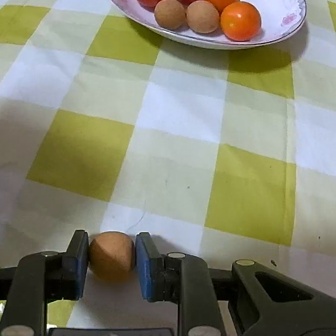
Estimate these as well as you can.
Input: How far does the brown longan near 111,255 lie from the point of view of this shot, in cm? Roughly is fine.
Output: Maybe 13 cm.
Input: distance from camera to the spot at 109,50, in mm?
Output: 243 mm from the camera.
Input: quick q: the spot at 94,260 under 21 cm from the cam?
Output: yes
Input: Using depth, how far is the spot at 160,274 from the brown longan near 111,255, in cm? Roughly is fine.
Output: Somewhere around 4 cm.
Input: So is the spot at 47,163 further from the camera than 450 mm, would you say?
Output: no
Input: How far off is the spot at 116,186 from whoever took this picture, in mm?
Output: Looks like 191 mm.
